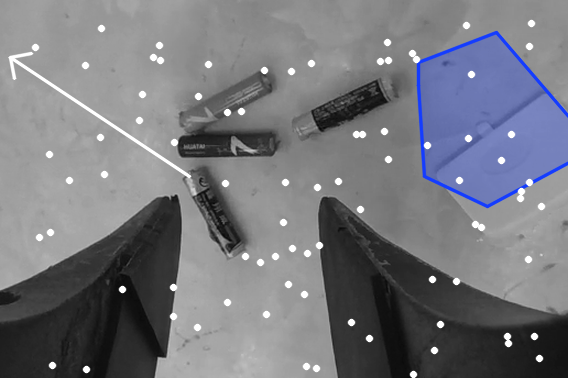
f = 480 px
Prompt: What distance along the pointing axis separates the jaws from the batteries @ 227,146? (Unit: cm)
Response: 4.8 cm

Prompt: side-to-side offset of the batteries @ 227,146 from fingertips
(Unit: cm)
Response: 0.9 cm left

